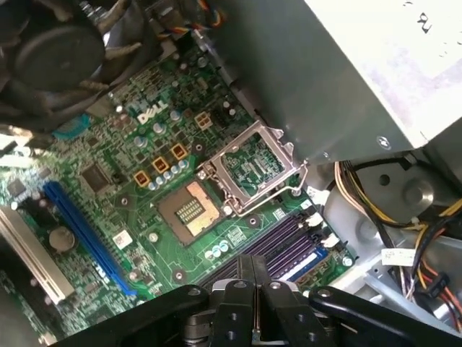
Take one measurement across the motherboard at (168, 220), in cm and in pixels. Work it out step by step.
Physical size ≈ 24.7 cm
Opposite edges: (27, 315), (282, 144)
Size in the image = √((282 - 27)² + (315 - 144)²) = 307 px
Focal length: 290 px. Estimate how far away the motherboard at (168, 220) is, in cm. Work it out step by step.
Depth = focal length × physical size / size in the image = 290 × 24.7 / 307 = 23.3 cm
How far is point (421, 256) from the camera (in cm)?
20.1
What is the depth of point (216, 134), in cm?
23.5
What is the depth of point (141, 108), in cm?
23.5
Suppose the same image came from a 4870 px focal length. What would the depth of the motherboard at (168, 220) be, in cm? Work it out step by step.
Depth = focal length × physical size / size in the image = 4870 × 24.7 / 307 = 391.8 cm
